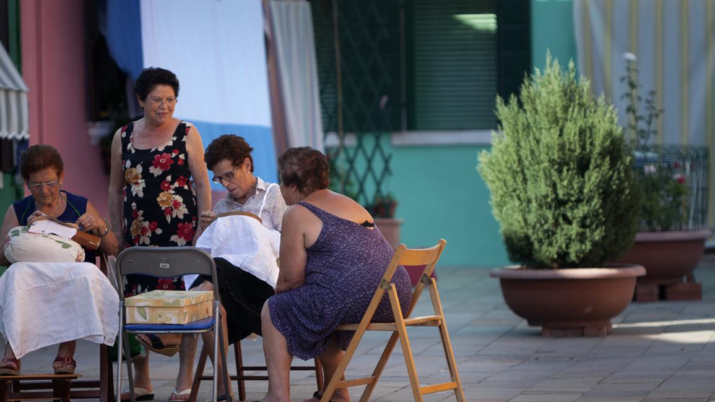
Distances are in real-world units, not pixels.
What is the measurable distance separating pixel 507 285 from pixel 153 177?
4.59 metres

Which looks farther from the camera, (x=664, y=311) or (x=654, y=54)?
(x=654, y=54)

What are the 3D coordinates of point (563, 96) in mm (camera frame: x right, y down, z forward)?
(1214, -618, 15731)

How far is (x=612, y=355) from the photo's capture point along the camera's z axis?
14.1 meters

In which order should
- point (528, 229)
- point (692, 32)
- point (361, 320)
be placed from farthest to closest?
1. point (692, 32)
2. point (528, 229)
3. point (361, 320)

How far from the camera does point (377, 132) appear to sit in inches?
1046

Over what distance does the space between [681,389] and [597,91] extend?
14670mm

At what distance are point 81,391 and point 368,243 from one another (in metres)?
1.72

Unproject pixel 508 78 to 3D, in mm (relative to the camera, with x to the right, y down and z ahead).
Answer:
(1493, -1214, 26399)

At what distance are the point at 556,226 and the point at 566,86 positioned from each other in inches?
34.8

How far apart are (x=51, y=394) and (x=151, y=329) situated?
943 mm

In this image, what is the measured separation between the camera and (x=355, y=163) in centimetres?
2672

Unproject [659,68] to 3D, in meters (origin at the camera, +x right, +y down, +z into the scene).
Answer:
(2.91, -1.28, 25.71)

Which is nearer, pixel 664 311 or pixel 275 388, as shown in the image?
pixel 275 388

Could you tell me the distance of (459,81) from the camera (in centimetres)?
2695

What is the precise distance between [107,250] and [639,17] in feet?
49.2

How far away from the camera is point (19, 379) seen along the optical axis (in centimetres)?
1077

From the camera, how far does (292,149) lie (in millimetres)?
10476

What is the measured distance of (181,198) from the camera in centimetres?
1167

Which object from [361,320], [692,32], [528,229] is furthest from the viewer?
[692,32]

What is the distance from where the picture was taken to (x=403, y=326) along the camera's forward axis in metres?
10.1

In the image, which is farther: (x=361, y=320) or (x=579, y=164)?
(x=579, y=164)

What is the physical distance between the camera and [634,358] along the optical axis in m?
13.8
